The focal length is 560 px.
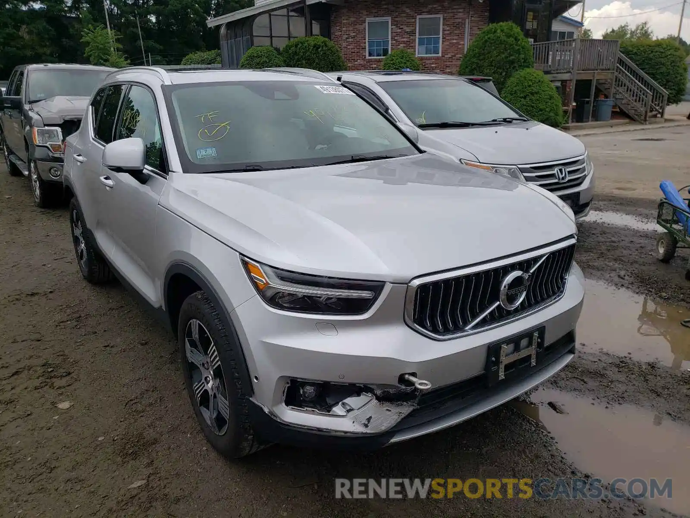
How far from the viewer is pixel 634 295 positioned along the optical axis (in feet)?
15.9

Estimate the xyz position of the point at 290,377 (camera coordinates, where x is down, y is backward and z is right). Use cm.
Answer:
(46, -218, -21)

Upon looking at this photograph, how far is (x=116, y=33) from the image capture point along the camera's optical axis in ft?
139

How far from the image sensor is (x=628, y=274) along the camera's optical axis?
528 centimetres

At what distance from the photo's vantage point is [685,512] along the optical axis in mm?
2461

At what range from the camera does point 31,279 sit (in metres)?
5.44

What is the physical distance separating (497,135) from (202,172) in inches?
165

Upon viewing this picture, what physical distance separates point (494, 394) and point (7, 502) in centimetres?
226

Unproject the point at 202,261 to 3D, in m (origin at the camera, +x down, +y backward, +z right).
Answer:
(0.01, -2.53, -0.65)

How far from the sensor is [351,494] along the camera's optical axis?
2578 millimetres

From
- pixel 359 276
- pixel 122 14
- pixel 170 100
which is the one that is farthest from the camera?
pixel 122 14

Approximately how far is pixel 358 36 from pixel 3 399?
2099 cm

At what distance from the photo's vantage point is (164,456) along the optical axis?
2.84m

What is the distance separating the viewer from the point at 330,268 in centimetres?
215

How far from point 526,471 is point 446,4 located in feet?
69.0

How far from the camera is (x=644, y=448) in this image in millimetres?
2863

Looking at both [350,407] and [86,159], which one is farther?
[86,159]

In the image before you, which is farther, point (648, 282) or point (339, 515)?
point (648, 282)

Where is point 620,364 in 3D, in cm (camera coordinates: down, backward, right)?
(70, -370, 183)

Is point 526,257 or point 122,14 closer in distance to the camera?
point 526,257

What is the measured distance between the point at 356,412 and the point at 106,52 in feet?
108

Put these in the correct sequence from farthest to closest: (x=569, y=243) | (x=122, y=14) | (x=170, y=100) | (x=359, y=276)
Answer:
1. (x=122, y=14)
2. (x=170, y=100)
3. (x=569, y=243)
4. (x=359, y=276)

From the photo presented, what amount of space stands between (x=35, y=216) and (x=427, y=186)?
6.98 metres
